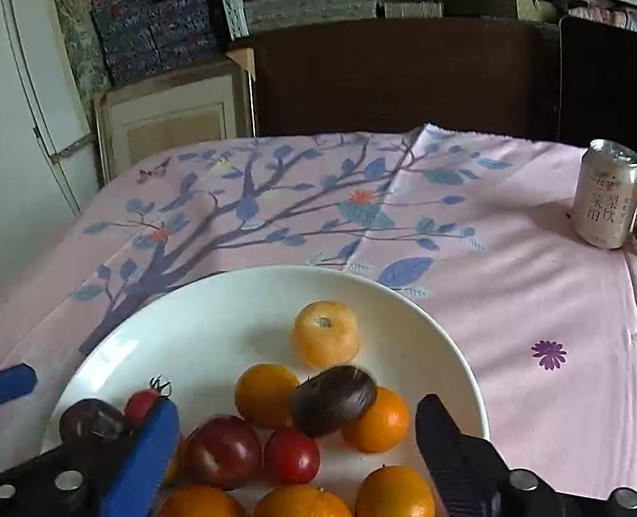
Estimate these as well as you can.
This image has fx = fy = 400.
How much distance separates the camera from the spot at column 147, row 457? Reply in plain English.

Along the camera's viewing axis, the spot at column 147, row 457 is 0.082 m out.

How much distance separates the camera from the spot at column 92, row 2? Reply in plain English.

Along the camera's viewing axis, the spot at column 92, row 2 is 1.113 m out.

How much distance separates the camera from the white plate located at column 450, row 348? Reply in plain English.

Along the camera's viewing axis, the white plate located at column 450, row 348 is 0.203 m out.

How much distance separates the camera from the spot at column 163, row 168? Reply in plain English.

Along the camera's viewing axis, the spot at column 163, row 168 is 0.577 m out.

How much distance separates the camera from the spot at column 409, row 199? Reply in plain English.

Along the camera's viewing axis, the spot at column 409, row 199 is 0.398 m out.

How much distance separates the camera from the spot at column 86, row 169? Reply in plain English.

Along the camera's viewing axis, the spot at column 86, row 169 is 1.308 m out.

